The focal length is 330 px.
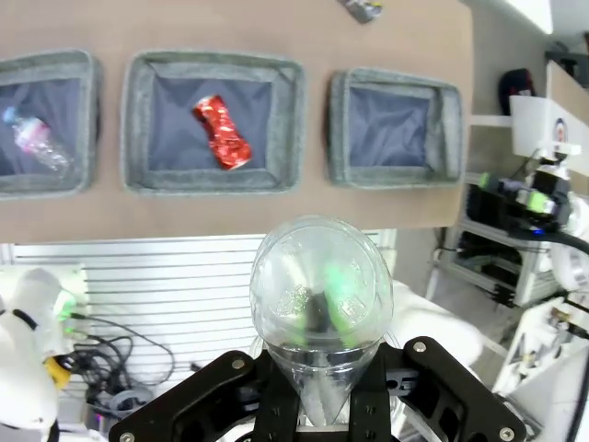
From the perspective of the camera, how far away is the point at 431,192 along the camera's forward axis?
75.4cm

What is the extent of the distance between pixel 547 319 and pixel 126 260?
78.77 inches

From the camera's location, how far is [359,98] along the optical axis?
2.032 feet

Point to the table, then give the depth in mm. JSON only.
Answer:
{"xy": [183, 23], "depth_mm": 477}

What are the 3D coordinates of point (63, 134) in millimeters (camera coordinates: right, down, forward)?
(-394, -154, 448)

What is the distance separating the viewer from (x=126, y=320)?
0.707 metres

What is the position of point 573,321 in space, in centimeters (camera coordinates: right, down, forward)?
(157.7, 54.5, 137.1)

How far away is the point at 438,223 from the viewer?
79.1 cm

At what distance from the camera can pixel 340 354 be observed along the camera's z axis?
96 mm

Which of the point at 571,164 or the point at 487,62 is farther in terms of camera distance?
the point at 487,62

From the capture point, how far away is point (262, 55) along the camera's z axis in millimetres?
467

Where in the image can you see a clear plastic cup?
(307, 261)

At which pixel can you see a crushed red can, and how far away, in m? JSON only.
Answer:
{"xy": [222, 133], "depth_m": 0.513}

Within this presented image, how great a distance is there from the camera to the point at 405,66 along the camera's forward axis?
64.5 cm

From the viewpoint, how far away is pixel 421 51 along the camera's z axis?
650 mm

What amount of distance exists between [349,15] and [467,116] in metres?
0.401

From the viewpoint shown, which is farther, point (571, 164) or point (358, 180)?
point (571, 164)

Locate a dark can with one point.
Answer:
(361, 10)

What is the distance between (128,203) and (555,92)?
1757 millimetres

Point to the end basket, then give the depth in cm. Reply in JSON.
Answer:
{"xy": [46, 183], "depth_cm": 45.6}

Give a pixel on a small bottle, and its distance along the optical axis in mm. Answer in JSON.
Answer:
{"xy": [35, 144], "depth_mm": 399}

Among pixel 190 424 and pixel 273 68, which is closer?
pixel 190 424

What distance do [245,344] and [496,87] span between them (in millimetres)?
2242
